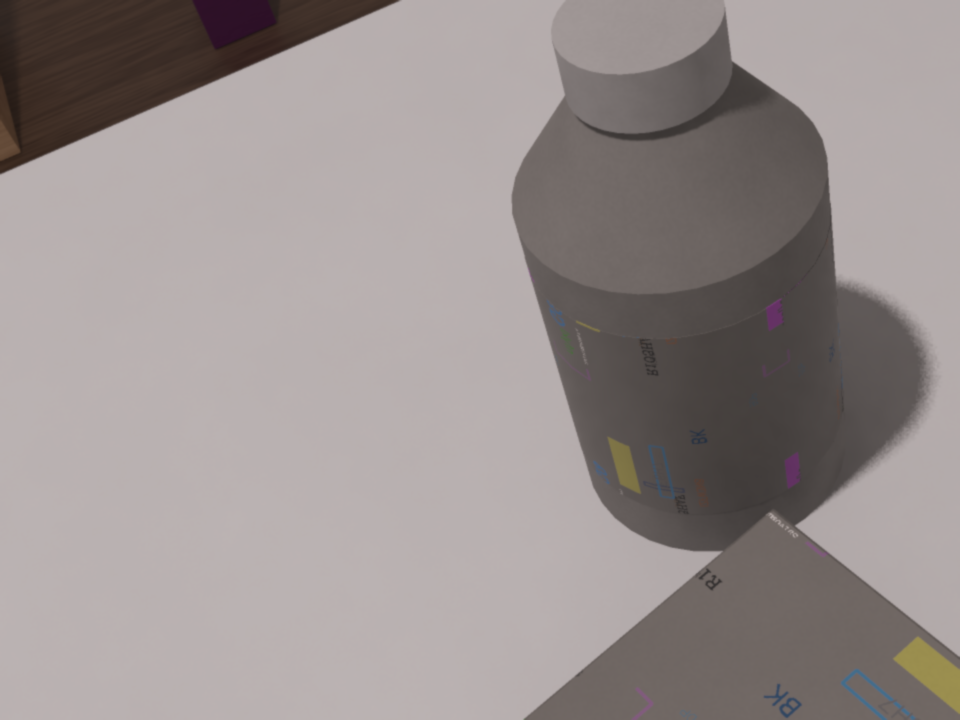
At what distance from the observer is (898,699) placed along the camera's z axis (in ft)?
0.838

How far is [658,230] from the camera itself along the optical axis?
0.824 feet

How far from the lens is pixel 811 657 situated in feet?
0.868

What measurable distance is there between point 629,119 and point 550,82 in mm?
197

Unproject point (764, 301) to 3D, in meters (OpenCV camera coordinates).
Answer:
(0.052, -0.011, 0.261)

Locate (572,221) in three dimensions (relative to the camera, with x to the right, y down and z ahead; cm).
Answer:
(1.7, -2.5, 25.9)

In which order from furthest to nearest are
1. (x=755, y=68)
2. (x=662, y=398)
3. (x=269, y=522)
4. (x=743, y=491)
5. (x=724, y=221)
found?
(x=755, y=68) → (x=269, y=522) → (x=743, y=491) → (x=662, y=398) → (x=724, y=221)

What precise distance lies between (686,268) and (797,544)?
65 mm

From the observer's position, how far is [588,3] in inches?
9.89

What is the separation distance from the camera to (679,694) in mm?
266

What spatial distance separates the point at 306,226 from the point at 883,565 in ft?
0.645

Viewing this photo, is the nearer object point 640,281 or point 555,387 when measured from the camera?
point 640,281

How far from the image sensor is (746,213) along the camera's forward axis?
0.252m

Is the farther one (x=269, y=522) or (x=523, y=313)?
(x=523, y=313)

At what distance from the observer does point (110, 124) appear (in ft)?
5.878

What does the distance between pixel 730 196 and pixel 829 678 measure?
0.294ft

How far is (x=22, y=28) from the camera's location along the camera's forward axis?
6.526ft

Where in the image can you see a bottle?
(685,274)
